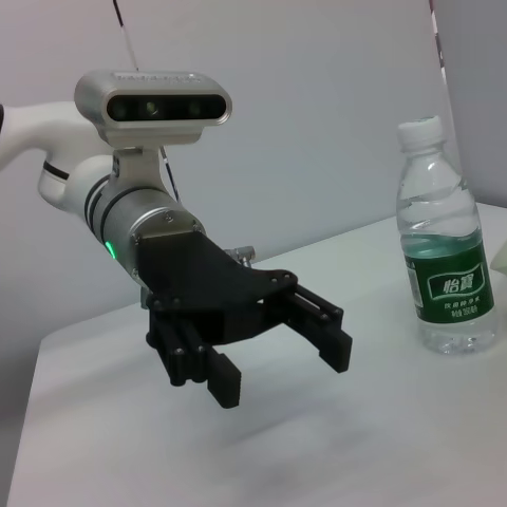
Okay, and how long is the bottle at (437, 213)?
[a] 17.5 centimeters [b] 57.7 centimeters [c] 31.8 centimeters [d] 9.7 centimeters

[a] 17.5 centimeters

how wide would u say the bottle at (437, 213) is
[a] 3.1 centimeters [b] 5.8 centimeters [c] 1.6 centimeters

[b] 5.8 centimeters

